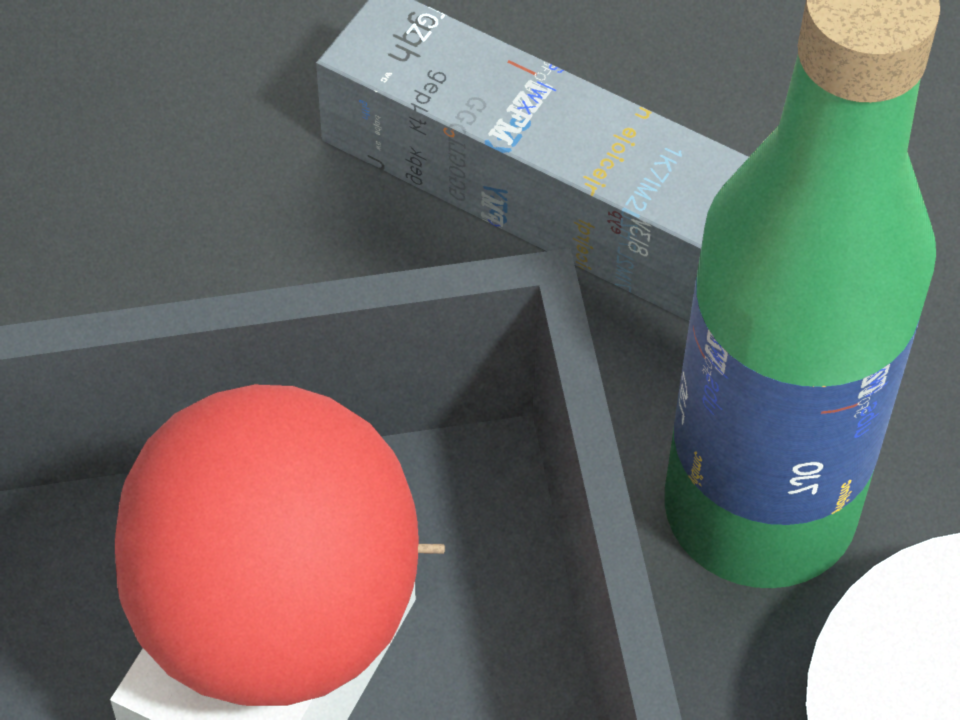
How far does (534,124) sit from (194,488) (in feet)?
0.72

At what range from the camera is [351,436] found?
1.968ft

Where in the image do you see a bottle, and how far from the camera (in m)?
(806, 306), 0.593 m

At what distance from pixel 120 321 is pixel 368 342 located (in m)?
0.07

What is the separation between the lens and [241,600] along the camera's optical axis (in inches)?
22.76

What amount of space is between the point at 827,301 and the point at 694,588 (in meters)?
0.15

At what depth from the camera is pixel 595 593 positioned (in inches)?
25.81

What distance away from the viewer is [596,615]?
25.98 inches

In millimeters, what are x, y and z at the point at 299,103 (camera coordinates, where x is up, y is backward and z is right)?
(88, -813, -62)

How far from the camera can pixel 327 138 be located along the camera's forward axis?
2.626 ft

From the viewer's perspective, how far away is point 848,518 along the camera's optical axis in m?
0.70

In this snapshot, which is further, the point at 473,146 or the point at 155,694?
the point at 473,146

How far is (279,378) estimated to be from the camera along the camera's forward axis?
70.0cm

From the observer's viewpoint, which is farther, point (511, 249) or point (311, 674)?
point (511, 249)

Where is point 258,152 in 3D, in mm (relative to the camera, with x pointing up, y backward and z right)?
(70, -801, -75)

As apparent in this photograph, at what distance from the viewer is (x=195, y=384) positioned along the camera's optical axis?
0.69 metres

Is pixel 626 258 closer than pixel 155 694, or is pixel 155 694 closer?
pixel 155 694

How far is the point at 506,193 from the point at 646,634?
194mm
